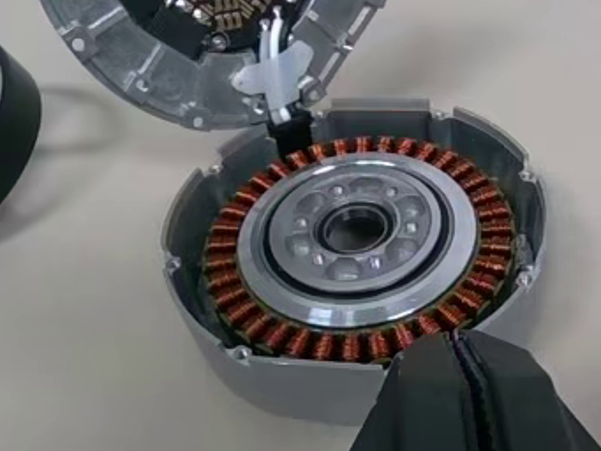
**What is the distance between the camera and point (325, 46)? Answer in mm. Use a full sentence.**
The distance from the camera to point (325, 46) is 200 millimeters.

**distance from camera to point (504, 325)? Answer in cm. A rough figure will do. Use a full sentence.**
The depth of point (504, 325) is 16 centimeters.

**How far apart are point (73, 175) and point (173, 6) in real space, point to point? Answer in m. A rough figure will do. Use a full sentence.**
The segment joining point (73, 175) and point (173, 6) has a length of 0.09 meters.

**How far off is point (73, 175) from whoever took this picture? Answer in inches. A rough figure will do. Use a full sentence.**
Along the camera's viewing axis, point (73, 175) is 10 inches out.

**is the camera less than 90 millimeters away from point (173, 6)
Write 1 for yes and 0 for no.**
0

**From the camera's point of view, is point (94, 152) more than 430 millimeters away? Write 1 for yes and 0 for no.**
0

